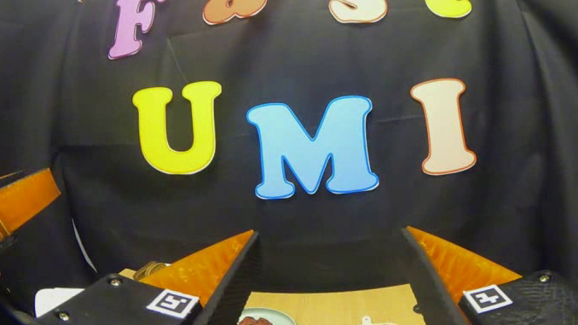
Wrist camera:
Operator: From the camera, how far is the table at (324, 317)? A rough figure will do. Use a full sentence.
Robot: The table at (324, 317) sits 0.62 meters from the camera.
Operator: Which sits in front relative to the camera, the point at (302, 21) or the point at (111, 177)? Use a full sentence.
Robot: Between the point at (302, 21) and the point at (111, 177), the one closer to the camera is the point at (302, 21).
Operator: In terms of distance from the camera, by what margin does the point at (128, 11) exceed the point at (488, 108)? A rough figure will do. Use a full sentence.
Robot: Compared with the point at (488, 108), the point at (128, 11) is farther from the lens by 0.11 meters.
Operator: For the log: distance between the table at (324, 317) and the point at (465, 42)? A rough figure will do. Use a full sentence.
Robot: The distance separating the table at (324, 317) and the point at (465, 42) is roughly 1.02 meters.
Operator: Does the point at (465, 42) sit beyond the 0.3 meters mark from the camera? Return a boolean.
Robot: True
